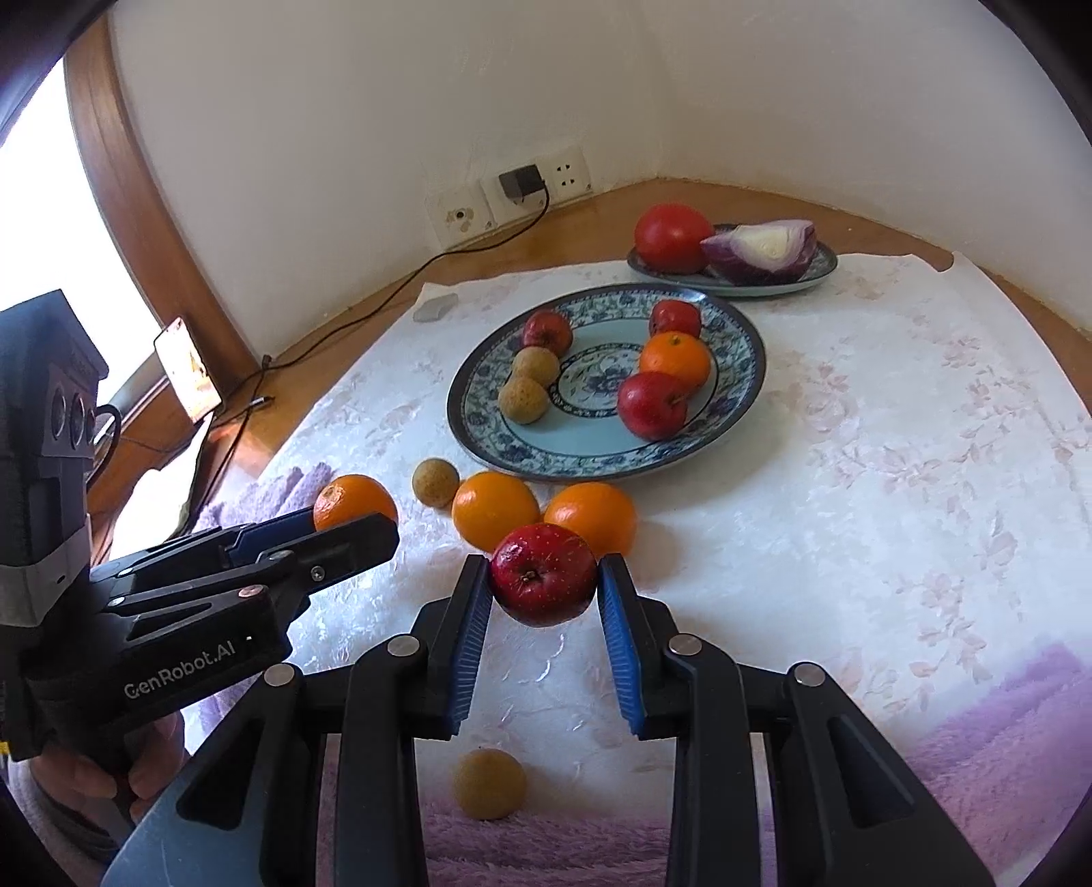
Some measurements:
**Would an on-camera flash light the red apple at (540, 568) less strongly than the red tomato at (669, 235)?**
no

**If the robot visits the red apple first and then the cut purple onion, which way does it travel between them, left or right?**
right

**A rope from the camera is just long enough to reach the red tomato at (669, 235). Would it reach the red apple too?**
yes

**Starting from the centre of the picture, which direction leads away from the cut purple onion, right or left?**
left

